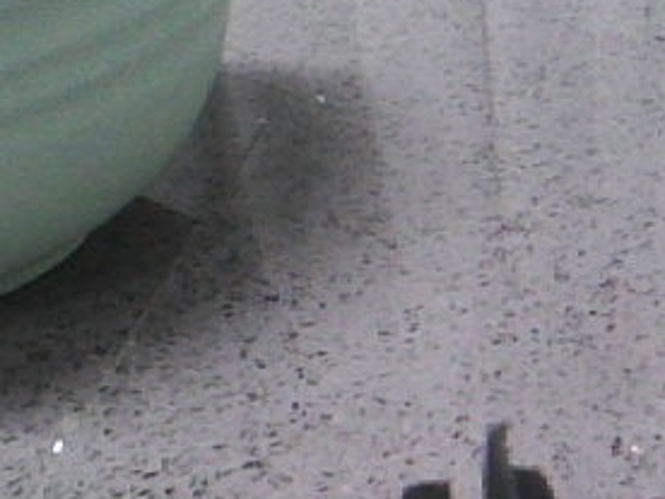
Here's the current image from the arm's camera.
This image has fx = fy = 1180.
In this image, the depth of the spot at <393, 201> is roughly 0.319m.
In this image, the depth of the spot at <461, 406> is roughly 0.240m.
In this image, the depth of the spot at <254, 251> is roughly 0.306m.
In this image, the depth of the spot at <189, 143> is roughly 0.369m.
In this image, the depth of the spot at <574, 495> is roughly 0.213m.
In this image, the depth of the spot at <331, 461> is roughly 0.231m.
